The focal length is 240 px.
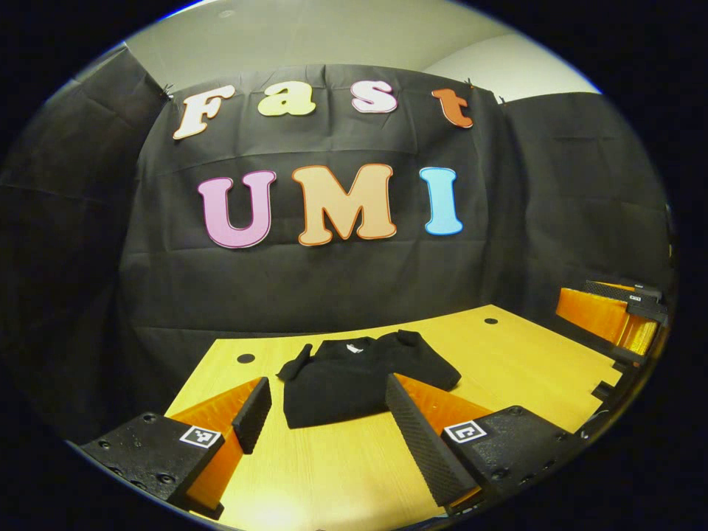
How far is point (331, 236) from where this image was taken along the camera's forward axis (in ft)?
2.472

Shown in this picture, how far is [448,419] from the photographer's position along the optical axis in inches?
3.23

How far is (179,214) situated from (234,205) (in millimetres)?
237

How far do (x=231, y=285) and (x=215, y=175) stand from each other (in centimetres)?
46.9

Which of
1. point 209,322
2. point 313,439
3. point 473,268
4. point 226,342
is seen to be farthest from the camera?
point 473,268

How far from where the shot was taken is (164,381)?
2.121 feet

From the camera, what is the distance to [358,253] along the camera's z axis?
30.51 inches

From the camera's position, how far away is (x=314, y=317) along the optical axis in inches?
30.65

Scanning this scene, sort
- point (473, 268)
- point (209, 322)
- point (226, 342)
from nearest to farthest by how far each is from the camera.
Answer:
point (226, 342), point (209, 322), point (473, 268)

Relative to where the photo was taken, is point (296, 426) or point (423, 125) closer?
point (296, 426)

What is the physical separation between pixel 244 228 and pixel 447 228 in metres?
0.718

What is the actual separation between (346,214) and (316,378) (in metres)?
0.561

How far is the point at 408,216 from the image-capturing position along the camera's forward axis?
2.558ft

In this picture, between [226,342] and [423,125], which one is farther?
[423,125]

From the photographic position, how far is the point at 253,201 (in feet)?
2.338

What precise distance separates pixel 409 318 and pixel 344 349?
33.3 centimetres

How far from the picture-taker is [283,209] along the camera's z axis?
729mm

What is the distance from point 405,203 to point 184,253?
0.822m

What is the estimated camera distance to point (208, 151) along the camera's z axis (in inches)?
26.26

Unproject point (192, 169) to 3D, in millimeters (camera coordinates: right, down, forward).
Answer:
(-605, -429, 665)

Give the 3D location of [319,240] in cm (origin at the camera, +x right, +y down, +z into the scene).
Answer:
(-11.1, -9.2, 75.0)

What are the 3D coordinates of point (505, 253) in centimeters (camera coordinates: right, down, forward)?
(60.7, -5.6, 79.0)
